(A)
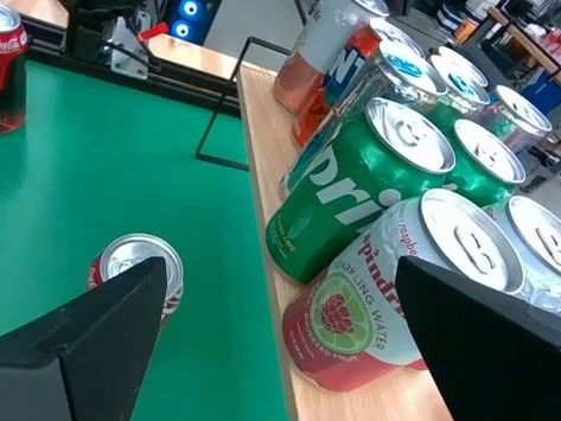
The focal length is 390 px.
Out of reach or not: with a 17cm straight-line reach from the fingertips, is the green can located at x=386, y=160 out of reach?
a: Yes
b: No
b
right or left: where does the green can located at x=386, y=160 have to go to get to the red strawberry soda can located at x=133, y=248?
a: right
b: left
b
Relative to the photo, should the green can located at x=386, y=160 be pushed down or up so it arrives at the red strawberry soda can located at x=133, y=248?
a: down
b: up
a
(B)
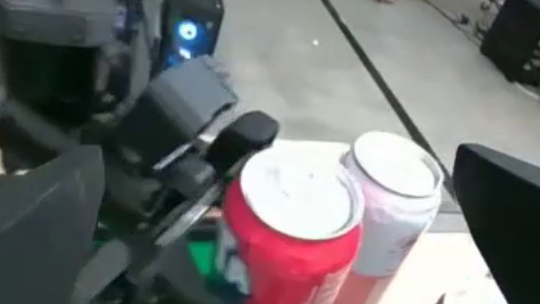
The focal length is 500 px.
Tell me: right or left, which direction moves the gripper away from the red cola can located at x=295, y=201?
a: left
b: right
a
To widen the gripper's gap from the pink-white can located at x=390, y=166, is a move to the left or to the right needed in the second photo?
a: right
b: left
b
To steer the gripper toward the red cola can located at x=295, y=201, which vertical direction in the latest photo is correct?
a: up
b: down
b
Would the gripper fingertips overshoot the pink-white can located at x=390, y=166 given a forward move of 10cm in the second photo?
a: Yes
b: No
b
